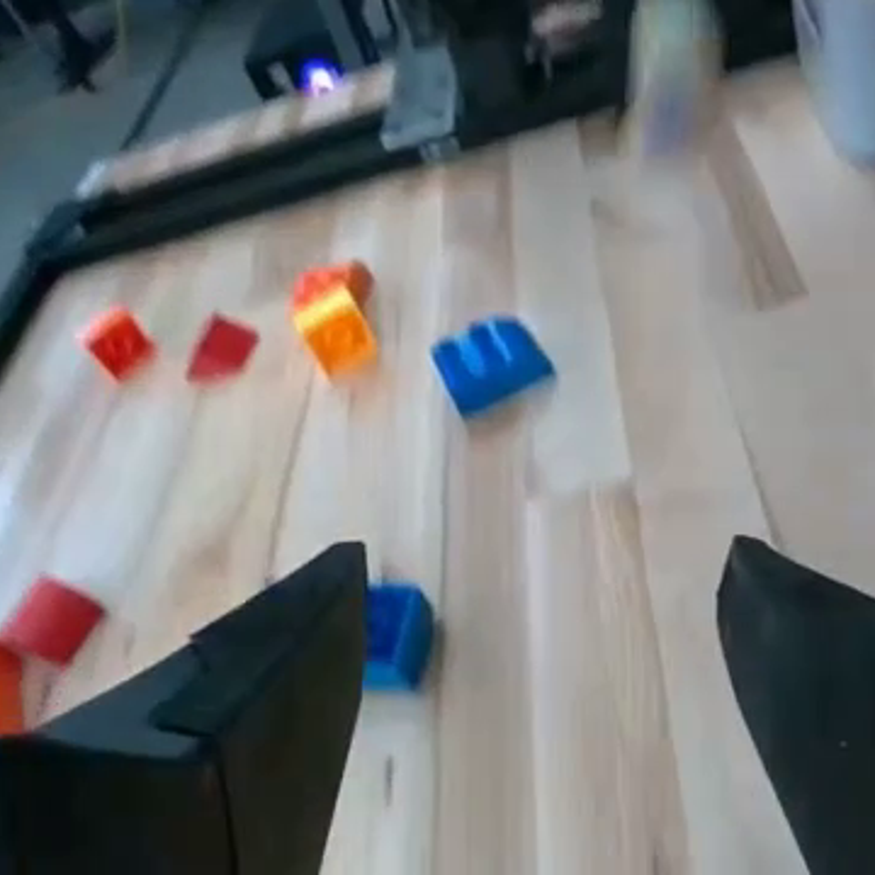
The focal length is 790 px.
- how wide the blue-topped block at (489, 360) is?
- 4.5 centimeters
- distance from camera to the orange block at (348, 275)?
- 43.7 centimeters
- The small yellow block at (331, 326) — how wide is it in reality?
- 3.1 centimeters
